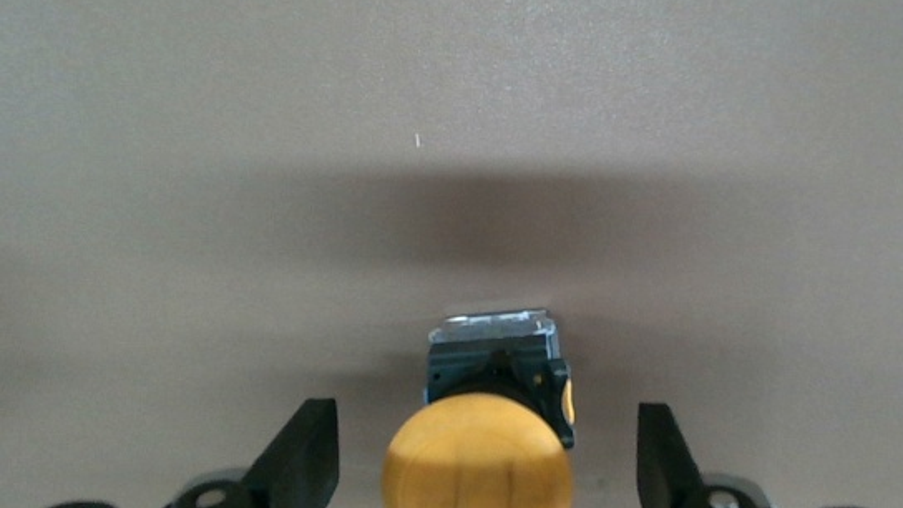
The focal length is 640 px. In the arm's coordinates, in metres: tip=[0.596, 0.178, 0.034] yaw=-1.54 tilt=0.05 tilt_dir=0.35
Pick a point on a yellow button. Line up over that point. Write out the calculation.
Yellow button: at (478, 485)
Spot straight below the gripper: (493, 429)
Offset right in the picture ≈ 0.000 m
Offset up in the picture ≈ 0.006 m (measured in the arm's xy plane; from this camera angle, the point appears below the landing spot)
Picture right, in the arm's axes = (cos(yaw), sin(yaw)) = (cos(-1.54), sin(-1.54)) = (0.031, -1.000)
Picture up, in the arm's axes = (-sin(yaw), cos(yaw)) = (1.000, 0.031)
Move = offset right × picture right + offset up × picture up = 0.000 × (0.031, -1.000) + 0.006 × (1.000, 0.031) = (0.006, 0.000) m
New position = tip + move = (0.596, 0.178) + (0.006, 0.000) = (0.602, 0.178) m
Length of the move = √(0.006² + 0.000²) = 0.006 m
Lined up before the move (within 0.02 m)? 0.006 < 0.02, so yes
